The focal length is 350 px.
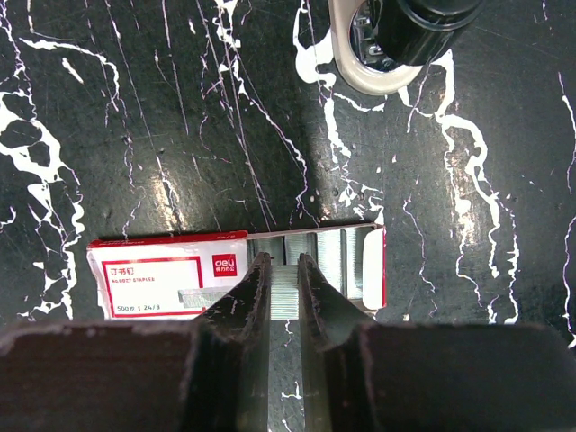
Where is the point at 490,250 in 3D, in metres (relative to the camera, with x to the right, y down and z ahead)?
(0.094, 0.015, 0.167)

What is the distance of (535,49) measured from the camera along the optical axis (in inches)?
5.78

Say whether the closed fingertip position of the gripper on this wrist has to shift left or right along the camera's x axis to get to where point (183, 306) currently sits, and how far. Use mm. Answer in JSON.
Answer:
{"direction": "left", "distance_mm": 46}

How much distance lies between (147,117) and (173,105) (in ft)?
0.040

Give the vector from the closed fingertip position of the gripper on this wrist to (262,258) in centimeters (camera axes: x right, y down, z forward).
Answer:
(-1.0, -0.4, -1.1)

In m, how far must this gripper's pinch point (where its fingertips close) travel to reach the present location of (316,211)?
0.028

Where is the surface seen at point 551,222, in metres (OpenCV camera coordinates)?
(0.123, 0.001, 0.165)

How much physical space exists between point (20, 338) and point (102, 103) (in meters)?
0.137

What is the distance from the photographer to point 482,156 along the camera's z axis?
0.156 meters

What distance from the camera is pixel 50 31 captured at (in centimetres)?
13.8

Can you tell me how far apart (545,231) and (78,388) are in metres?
0.194

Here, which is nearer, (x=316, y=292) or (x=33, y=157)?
(x=316, y=292)

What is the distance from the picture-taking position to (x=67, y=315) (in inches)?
6.52

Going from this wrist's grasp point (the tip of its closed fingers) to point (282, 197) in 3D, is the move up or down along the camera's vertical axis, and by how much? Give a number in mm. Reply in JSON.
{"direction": "up", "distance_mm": 29}

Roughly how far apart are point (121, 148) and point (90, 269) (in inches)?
2.30

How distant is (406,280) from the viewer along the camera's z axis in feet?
0.552

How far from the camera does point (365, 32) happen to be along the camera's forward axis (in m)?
0.134

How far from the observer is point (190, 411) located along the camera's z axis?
0.120 ft

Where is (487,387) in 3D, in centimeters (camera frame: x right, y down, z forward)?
(1.7, 1.5, 3.1)

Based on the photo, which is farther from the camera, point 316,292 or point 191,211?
point 191,211

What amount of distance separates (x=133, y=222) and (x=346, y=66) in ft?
0.370

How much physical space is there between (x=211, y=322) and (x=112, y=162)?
4.11 inches

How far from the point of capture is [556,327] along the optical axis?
0.177m

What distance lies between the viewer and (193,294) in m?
0.153

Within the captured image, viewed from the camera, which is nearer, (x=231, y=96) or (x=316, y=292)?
(x=316, y=292)
